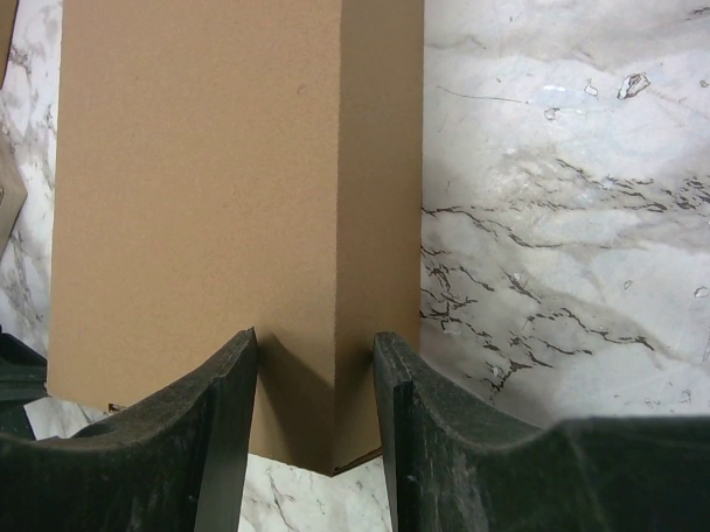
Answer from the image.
Would the cardboard located at <238, 169> remain out ahead of the end effector after it moves 2 cm forward? (yes/no)
Yes
Could you work out how far sideways the hand has to go to line up with the cardboard located at <238, 169> (cm)?
left by 2.7
